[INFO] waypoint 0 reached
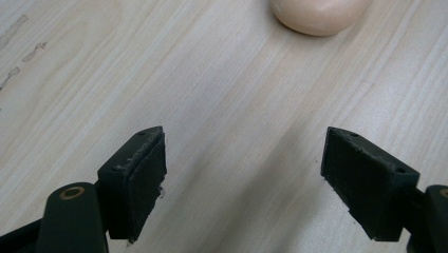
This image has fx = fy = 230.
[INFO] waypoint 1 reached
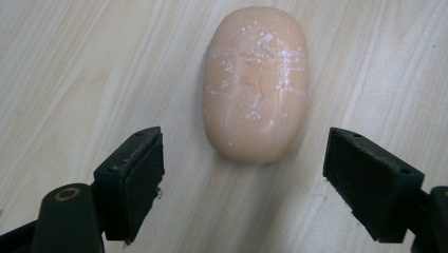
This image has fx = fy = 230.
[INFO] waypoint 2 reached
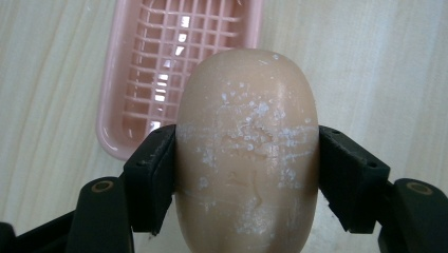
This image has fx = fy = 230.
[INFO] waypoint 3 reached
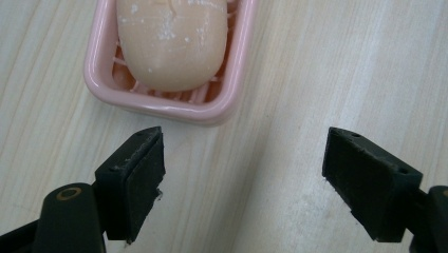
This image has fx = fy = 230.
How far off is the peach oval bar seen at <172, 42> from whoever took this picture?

around 10.9 cm

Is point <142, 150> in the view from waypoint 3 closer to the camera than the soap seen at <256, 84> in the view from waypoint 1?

yes

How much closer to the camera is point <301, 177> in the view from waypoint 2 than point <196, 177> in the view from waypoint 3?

7.0 cm

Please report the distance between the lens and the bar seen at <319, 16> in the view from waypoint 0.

around 12.3 cm

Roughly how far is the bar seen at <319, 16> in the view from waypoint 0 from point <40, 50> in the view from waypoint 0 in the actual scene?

around 17.6 cm

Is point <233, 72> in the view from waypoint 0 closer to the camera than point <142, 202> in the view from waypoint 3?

no

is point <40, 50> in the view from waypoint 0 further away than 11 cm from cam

yes

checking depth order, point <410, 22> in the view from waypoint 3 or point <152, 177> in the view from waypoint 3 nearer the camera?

point <152, 177> in the view from waypoint 3

